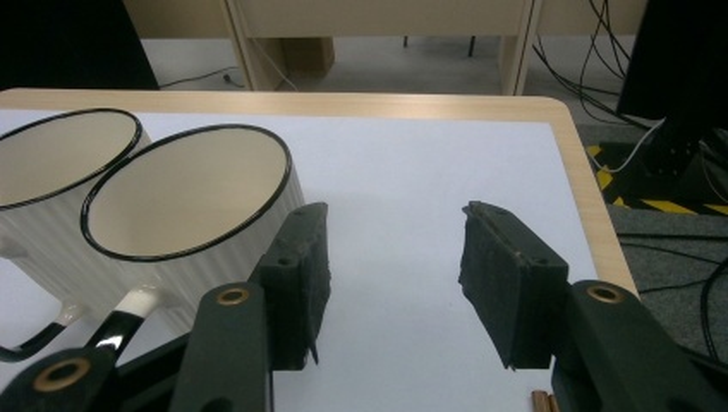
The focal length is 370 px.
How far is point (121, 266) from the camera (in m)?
0.13
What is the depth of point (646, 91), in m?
1.18
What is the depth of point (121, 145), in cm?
21.6
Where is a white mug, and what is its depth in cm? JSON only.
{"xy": [62, 150], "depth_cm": 21.7}
